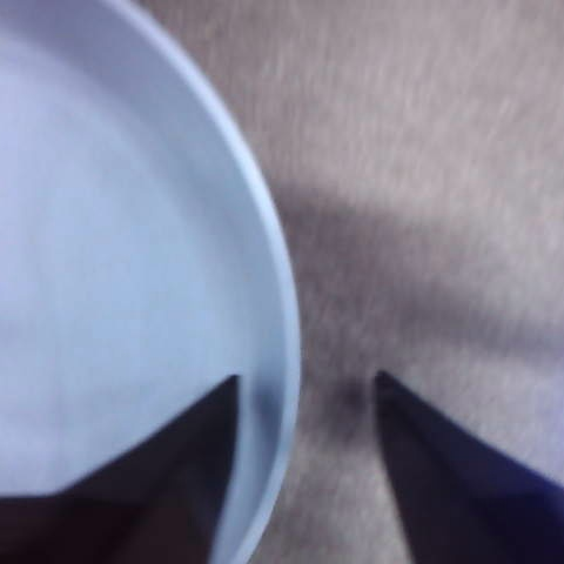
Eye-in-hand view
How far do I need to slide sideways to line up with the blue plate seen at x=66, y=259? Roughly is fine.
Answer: 7 cm to the left, roughly.
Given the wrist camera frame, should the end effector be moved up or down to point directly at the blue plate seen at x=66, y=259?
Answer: Nudge it up.
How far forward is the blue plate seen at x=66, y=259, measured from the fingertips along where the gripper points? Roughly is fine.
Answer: 4 cm more.
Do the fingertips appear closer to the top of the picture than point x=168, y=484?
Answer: Yes.
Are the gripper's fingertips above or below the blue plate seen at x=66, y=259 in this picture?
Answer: The gripper's fingertips appear below the blue plate seen at x=66, y=259 in the picture.
